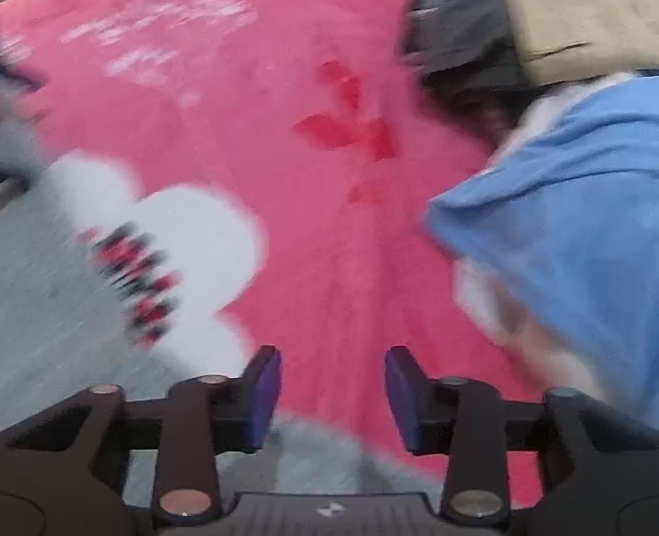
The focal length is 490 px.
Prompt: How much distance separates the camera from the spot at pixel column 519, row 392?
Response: 0.244 m

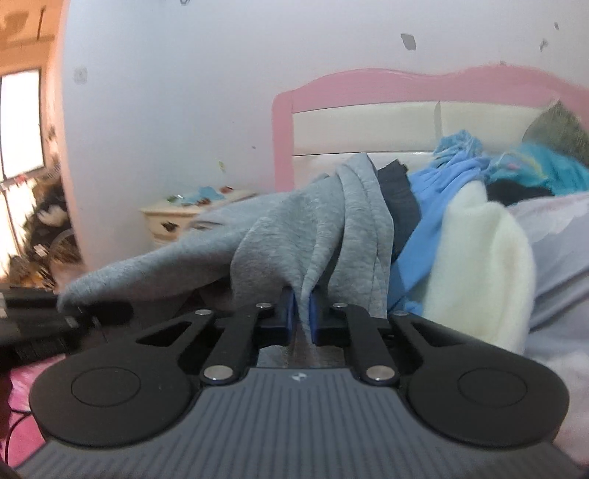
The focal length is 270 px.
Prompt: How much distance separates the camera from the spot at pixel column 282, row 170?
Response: 1.204 m

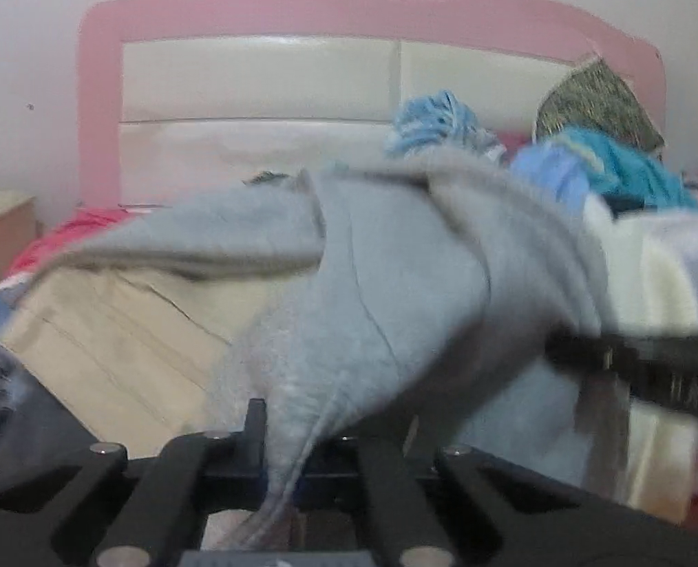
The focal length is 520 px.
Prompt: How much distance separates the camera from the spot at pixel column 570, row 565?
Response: 0.058 m

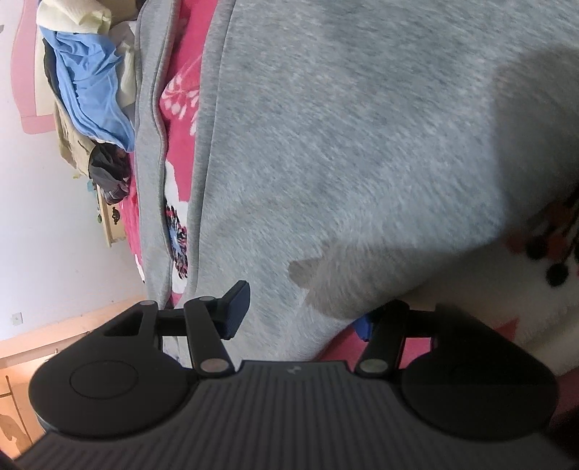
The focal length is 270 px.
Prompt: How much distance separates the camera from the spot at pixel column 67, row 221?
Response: 1.262 m

